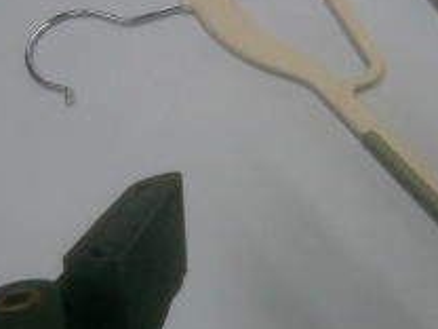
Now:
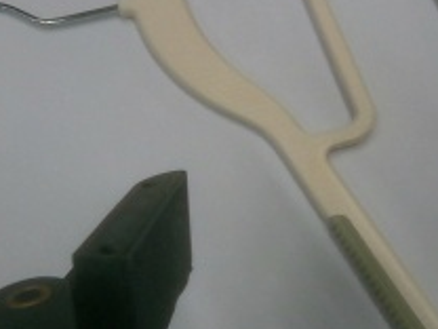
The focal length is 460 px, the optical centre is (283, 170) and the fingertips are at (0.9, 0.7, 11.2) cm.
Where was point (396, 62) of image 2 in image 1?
[393, 26]
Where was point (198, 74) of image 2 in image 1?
[250, 47]
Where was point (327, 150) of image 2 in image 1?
[353, 90]
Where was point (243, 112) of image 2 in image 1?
[287, 70]
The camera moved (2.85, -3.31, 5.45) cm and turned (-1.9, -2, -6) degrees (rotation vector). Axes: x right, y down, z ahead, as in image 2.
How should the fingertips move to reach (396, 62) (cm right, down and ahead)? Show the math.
Match in image 1: (393, 26)
Lens distortion: small
Without the rotation = (393, 26) rotated by (1.9, 2, 6) degrees = (427, 21)
Shift in y = 21 − 62 = -41 px
Pixels from centre = 21 − 170 = -149 px
Depth = (focal length × move down − pixels from centre × move ahead) / shift = (460 × (-3.31) − (-149) × 5.45) / (-41) = (-1522.6 − (-812.05)) / (-41) = -710.55 / (-41) = 17.3 cm
Right of the camera = (x − centre x) × depth / focal length = (396 − 283) × 17.3 / 460 = 4.2 cm
Down from the camera = (y − centre y) × depth / focal length = (62 − 170) × 17.3 / 460 = -4.1 cm
From the fingertips = (right, down, depth) − fingertips = (4.2, -4.1, 17.3) − (0.9, 0.7, 11.2) = (3.3, -4.8, 6.1) cm
Between the fingers? no
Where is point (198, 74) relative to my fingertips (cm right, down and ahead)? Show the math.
Match in image 1: (250, 47)
Lens distortion: small
Without the rotation = (250, 47) rotated by (1.9, 2, 6) degrees = (280, 29)
Shift in x = 280 − 198 = 82 px
Pixels from centre = 280 − 283 = -3 px
Depth = (focal length × move right − pixels from centre × move ahead) / shift = (460 × 2.85 − (-3) × 5.45) / 82 = (1311 − (-16.35)) / 82 = 1327.35 / 82 = 16.2 cm
Right of the camera = (x − centre x) × depth / focal length = (198 − 283) × 16.2 / 460 = -3.0 cm
Down from the camera = (y − centre y) × depth / focal length = (74 − 170) × 16.2 / 460 = -3.4 cm
From the fingertips = (right, down, depth) − fingertips = (-3.0, -3.4, 16.2) − (0.9, 0.7, 11.2) = (-3.9, -4.1, 5.0) cm
Between the fingers? no
